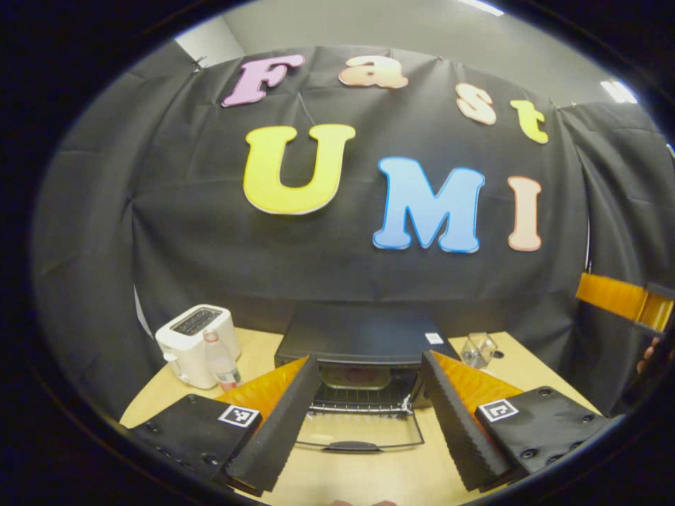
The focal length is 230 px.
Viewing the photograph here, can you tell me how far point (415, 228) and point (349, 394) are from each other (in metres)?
0.532

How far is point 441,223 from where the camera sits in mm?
620

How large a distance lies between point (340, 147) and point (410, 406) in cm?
77.1

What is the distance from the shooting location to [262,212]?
628mm

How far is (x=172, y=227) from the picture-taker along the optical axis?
25.21 inches

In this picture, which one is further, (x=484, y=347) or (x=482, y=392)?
(x=484, y=347)

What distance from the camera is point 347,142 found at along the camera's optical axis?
2.000 feet

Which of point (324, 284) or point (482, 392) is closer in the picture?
point (482, 392)

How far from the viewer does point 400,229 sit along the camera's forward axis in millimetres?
623

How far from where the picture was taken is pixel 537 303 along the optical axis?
1.996ft

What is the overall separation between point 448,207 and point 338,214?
335mm

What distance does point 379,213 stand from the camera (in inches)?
24.46

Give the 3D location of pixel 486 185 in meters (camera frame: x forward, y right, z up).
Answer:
(0.597, 0.486, 0.263)

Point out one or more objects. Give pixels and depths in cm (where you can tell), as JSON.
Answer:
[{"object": "white toaster", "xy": [194, 340], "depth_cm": 38.5}, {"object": "wire rack", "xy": [363, 401]}, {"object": "clear glass container", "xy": [479, 348]}, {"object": "black electric oven", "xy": [363, 338], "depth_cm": 40.3}, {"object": "small plastic bottle", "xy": [219, 361], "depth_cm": 35.7}, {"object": "pale wooden table", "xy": [531, 372], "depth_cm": 38.1}]

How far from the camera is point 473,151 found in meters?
0.587

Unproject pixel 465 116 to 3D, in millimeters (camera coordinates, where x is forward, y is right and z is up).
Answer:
(566, 435, 567)

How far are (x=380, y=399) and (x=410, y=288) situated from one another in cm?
37.5
